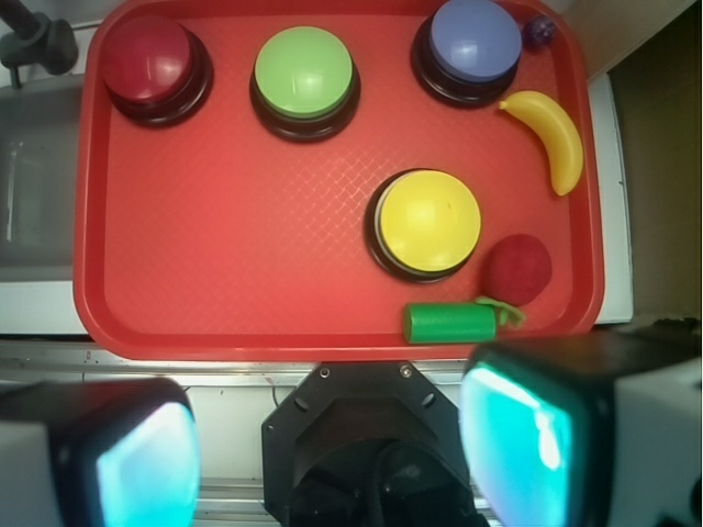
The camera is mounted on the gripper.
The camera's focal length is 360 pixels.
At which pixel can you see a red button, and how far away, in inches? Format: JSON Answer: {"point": [149, 56], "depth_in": 10.1}
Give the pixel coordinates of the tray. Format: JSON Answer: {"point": [219, 275]}
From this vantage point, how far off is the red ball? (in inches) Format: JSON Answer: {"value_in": 10.0}
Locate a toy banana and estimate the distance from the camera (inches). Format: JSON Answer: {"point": [555, 137], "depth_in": 10.8}
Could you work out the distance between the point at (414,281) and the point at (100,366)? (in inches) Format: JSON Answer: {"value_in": 9.9}
